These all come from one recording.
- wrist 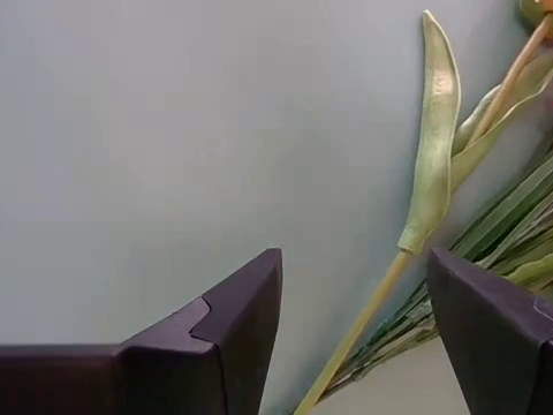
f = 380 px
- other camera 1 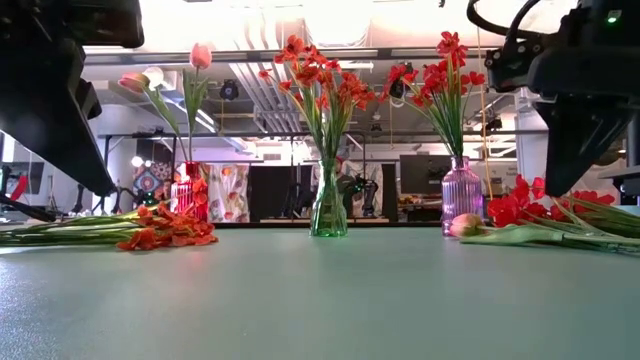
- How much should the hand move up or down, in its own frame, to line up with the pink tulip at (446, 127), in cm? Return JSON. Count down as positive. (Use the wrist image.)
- {"down_cm": -3.1}
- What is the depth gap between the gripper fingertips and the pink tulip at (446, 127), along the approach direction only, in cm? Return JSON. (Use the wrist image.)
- {"answer_cm": 5.7}
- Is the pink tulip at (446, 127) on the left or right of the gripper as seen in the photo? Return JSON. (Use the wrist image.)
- {"answer": "right"}
